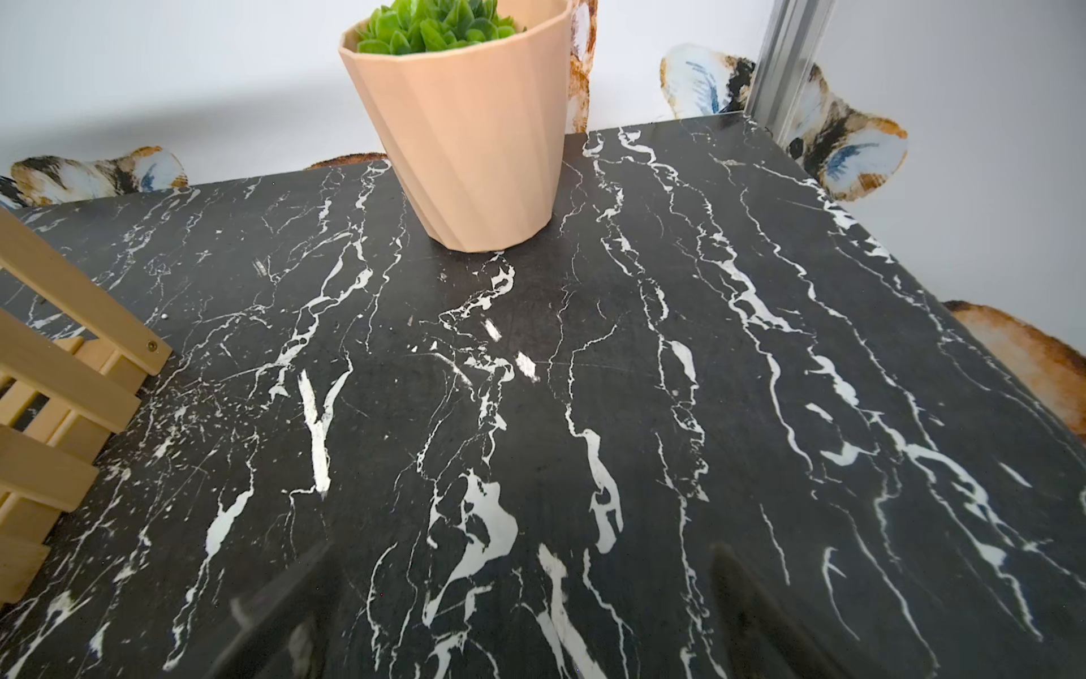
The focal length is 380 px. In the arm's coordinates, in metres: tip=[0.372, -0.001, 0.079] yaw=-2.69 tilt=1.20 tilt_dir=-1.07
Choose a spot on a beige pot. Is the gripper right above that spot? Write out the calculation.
Beige pot: at (465, 109)
Spot straight below the gripper: (546, 613)
Error right in the image ≈ -0.031 m
Error up in the image ≈ 0.190 m
Image right, in the arm's axes = (cos(yaw), sin(yaw)) = (cos(-2.69), sin(-2.69)) = (-0.900, -0.436)
Image up, in the arm's axes = (-sin(yaw), cos(yaw)) = (0.436, -0.900)
Move = error right * image right + error up * image up = -0.031 * (-0.900, -0.436) + 0.190 * (0.436, -0.900) = (0.111, -0.157) m
Target = tip + move = (0.372, -0.001) + (0.111, -0.157) = (0.483, -0.158) m
Length of the move = sqrt(0.111^2 + (-0.157)^2) = 0.192 m
Lined up (within 0.02 m)? 0.192 >= 0.02, so no
